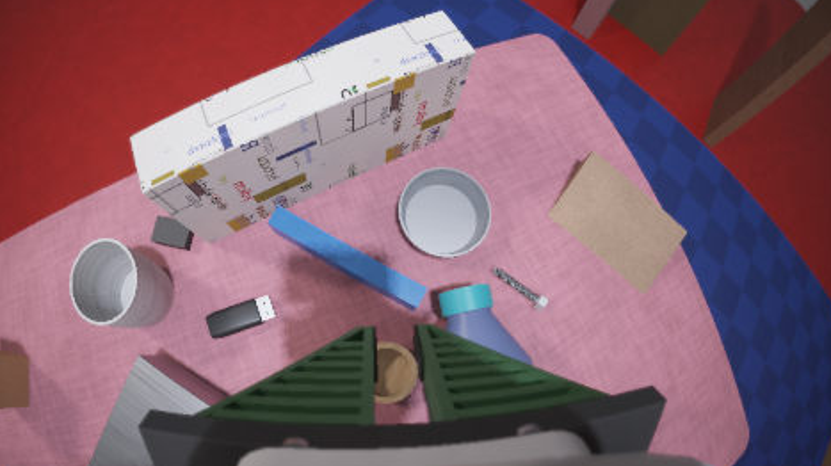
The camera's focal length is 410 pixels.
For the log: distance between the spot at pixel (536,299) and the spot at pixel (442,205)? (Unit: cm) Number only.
8.9
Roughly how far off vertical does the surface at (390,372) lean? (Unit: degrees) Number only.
90
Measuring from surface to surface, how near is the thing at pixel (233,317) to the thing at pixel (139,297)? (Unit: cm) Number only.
2.8
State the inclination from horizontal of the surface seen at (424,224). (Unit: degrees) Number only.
0
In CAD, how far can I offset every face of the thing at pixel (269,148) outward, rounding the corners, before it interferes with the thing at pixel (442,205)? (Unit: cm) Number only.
2.3
